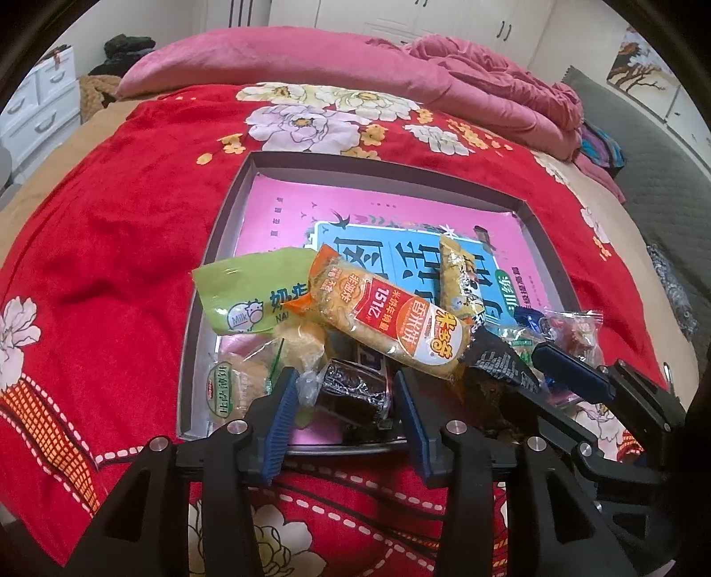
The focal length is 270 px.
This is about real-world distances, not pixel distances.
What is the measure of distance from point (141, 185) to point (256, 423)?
262mm

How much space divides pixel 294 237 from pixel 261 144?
15.0 centimetres

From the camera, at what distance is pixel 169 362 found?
135 mm

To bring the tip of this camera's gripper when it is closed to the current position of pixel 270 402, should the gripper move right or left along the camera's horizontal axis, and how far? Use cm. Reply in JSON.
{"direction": "left", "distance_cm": 2.8}

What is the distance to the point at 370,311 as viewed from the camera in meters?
0.129

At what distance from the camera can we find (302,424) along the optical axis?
129 millimetres

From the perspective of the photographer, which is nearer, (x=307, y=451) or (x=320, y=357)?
(x=307, y=451)

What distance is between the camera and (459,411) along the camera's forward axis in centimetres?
13.9

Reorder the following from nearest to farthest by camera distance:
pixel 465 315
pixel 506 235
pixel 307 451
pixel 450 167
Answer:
pixel 307 451
pixel 465 315
pixel 506 235
pixel 450 167

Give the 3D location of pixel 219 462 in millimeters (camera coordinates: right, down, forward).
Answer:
(-35, 43, 59)

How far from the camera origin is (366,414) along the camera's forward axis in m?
0.115

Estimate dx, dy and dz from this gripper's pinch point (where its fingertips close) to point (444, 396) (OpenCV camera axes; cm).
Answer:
(5.3, 1.7, 1.1)

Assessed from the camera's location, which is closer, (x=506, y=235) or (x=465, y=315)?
(x=465, y=315)

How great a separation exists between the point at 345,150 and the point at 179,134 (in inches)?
8.61

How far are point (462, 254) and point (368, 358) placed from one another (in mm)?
112

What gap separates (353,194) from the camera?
9.33 inches

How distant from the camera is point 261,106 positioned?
28.8 cm

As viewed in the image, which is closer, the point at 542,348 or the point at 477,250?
the point at 542,348

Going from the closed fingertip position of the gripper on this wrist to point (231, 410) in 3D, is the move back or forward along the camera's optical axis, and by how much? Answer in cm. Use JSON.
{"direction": "back", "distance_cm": 2.9}

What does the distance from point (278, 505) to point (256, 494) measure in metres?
0.013

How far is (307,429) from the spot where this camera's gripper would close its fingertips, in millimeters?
39

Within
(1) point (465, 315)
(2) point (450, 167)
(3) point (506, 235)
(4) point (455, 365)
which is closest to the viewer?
(4) point (455, 365)

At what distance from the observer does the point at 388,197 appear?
0.245 meters

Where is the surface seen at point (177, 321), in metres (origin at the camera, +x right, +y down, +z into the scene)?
(-0.109, 0.011, 0.148)

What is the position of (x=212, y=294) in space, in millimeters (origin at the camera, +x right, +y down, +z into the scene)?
(-62, -5, 114)

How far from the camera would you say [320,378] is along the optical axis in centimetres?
11.9

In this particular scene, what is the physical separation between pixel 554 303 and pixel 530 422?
7.25 inches
